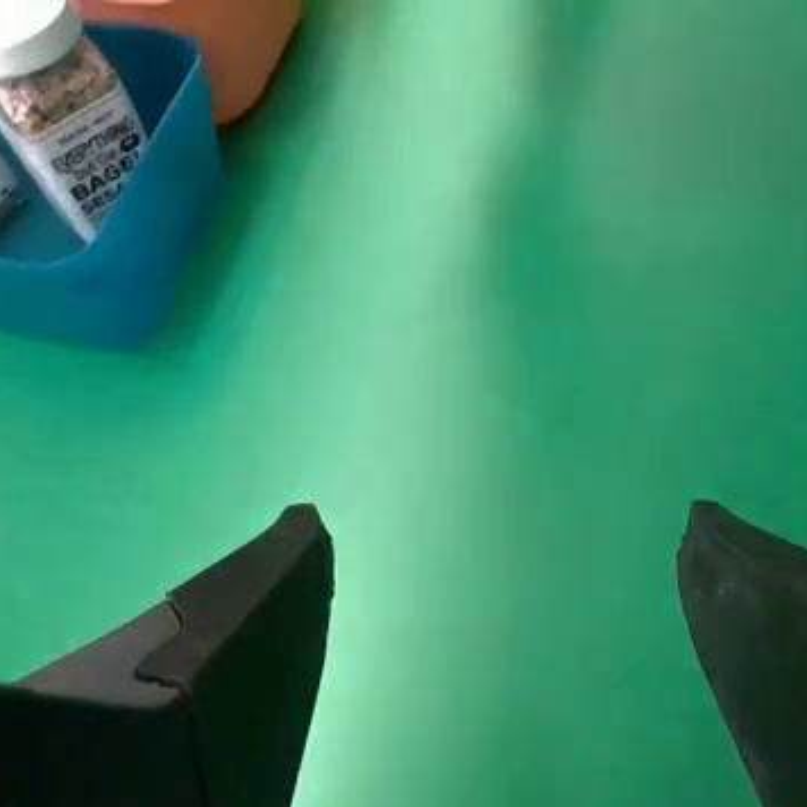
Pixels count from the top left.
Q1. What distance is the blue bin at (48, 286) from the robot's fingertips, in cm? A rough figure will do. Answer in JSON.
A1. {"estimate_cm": 22}

